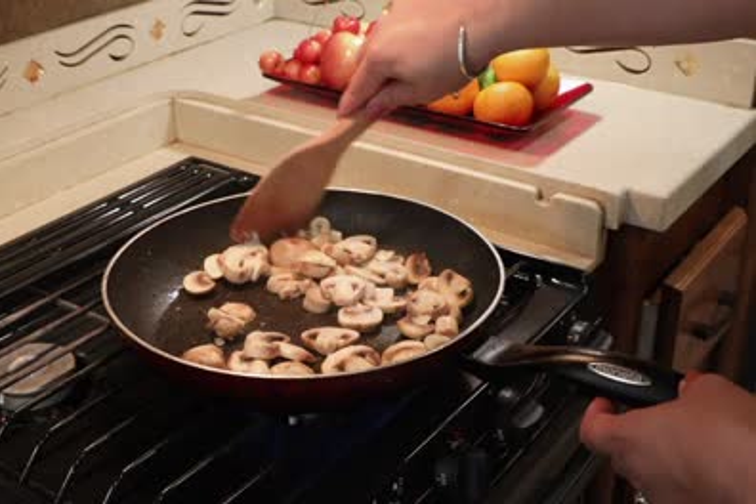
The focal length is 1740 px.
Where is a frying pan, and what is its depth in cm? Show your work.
Pixel: (350, 212)
Edge pixels: (104, 281), (676, 378)
Size in pixels = sqrt((676 - 104)^2 + (378 - 281)^2) = 580 px
Physical size: about 46.9 cm
Distance = focal length * physical size / size in pixels = 1740 * 46.9 / 580 = 140.7 cm
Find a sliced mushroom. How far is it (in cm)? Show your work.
Pixel: (329, 338)
Edge pixels: (300, 338), (357, 336)
Size in pixels = sqrt((357 - 300)^2 + (338 - 336)^2) = 57 px
Physical size: about 4.4 cm
Distance = focal length * physical size / size in pixels = 1740 * 4.4 / 57 = 134.3 cm
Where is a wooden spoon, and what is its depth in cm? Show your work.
Pixel: (296, 182)
Edge pixels: (241, 239), (363, 113)
Size in pixels = sqrt((363 - 241)^2 + (239 - 113)^2) = 175 px
Physical size: about 14.0 cm
Distance = focal length * physical size / size in pixels = 1740 * 14.0 / 175 = 139.2 cm
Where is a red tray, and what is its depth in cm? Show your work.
Pixel: (474, 123)
Edge pixels: (264, 73), (588, 92)
Size in pixels = sqrt((588 - 264)^2 + (92 - 73)^2) = 325 px
Physical size: about 30.8 cm
Distance = focal length * physical size / size in pixels = 1740 * 30.8 / 325 = 164.9 cm
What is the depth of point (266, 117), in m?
1.662
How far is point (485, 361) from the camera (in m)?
1.291
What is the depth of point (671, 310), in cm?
154.9
